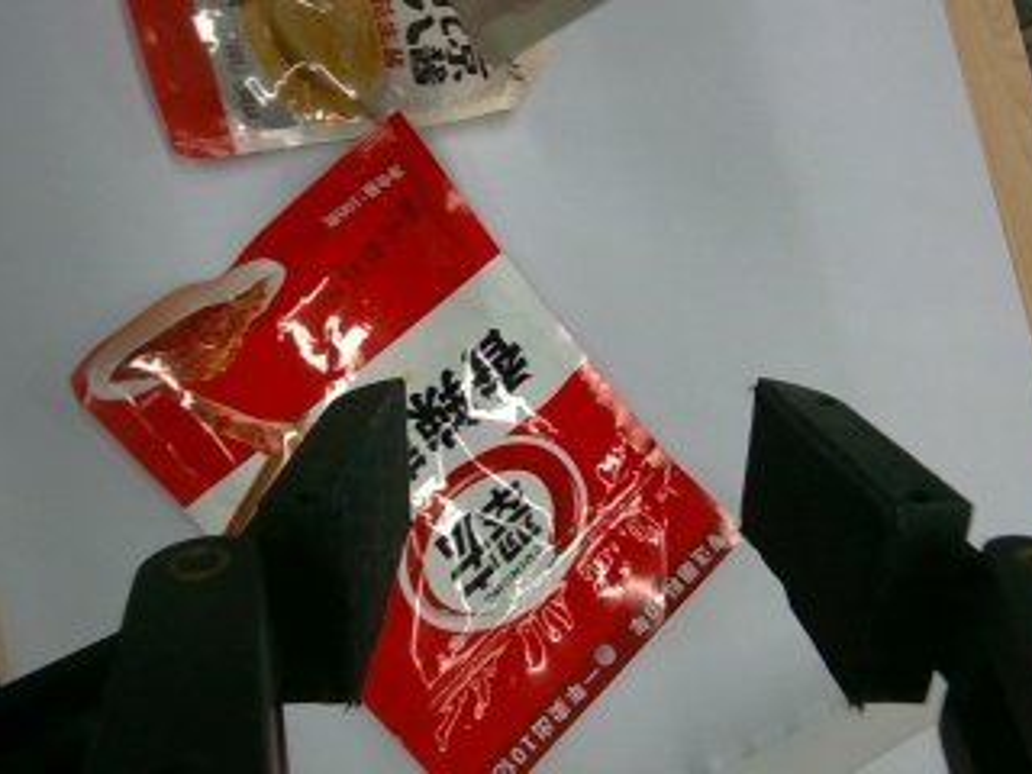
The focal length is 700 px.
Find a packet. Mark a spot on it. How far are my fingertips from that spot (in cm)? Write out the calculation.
Where the fingertips would meet: pixel (576, 427), depth ≈ 11.2 cm
Packet: pixel (278, 72), depth ≈ 25.8 cm
Ahead = object depth - fingertip depth = 25.8 - 11.2 = 14.6 cm
Right of the fingertips ≈ -9.9 cm
Down from the fingertips ≈ -12.3 cm
Distance = sqrt(ahead^2 + right^2 + down^2) = sqrt(14.6^2 + (-9.9)^2 + (-12.3)^2) = 21.5 cm
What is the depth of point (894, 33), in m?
0.375
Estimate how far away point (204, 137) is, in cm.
25.4
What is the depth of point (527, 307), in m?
0.289
